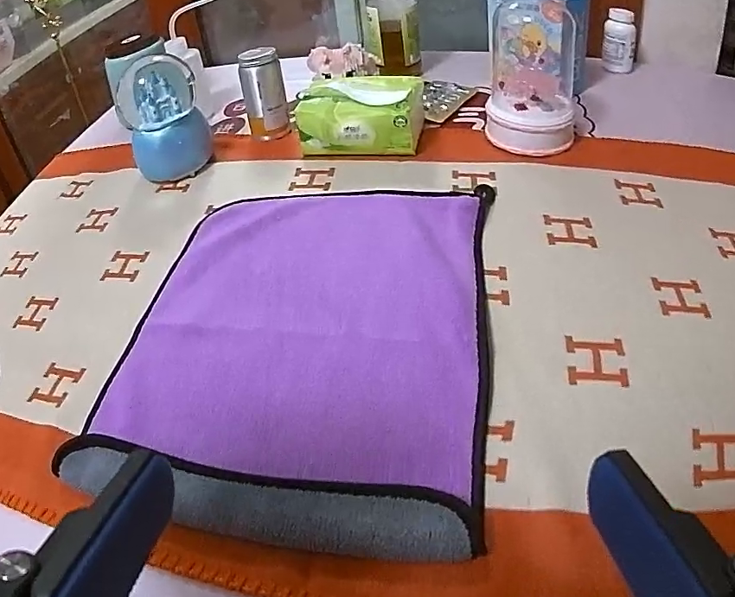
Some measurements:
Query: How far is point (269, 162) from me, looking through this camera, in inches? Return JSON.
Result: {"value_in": 24}
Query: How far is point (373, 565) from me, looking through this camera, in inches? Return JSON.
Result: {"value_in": 11}
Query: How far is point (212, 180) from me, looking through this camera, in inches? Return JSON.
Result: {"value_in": 24}
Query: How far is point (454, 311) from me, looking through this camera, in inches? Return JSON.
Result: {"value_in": 16}
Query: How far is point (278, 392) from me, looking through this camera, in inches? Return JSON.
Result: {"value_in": 15}
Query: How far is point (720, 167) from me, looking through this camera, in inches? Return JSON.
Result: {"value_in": 21}
